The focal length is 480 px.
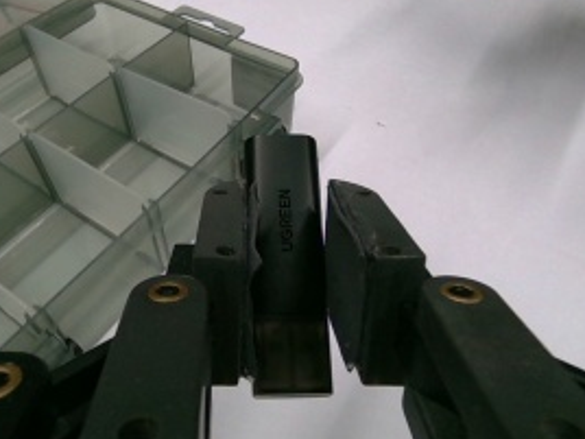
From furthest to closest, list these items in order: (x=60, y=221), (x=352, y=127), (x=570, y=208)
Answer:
(x=352, y=127) > (x=570, y=208) > (x=60, y=221)

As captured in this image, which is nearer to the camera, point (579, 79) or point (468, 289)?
point (468, 289)

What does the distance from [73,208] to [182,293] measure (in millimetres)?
152

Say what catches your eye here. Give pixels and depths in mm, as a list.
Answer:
- small black block (289, 276): 96 mm

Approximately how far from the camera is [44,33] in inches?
8.33

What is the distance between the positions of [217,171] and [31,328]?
8.5cm

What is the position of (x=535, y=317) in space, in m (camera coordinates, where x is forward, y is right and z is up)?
(0.185, 0.091, -0.037)

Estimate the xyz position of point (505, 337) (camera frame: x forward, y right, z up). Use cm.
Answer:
(6.5, 2.8, -1.6)

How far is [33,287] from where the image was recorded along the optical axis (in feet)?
0.584

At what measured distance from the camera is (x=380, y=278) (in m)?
0.076

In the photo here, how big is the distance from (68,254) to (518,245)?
0.614 ft

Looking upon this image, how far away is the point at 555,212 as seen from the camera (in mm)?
217

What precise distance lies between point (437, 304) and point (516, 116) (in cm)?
22.0

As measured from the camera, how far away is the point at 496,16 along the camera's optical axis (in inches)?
12.56

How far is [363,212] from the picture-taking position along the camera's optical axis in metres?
0.089

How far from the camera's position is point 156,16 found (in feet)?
0.760

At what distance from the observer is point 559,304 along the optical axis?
18.9 cm

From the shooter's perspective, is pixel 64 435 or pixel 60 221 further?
pixel 60 221
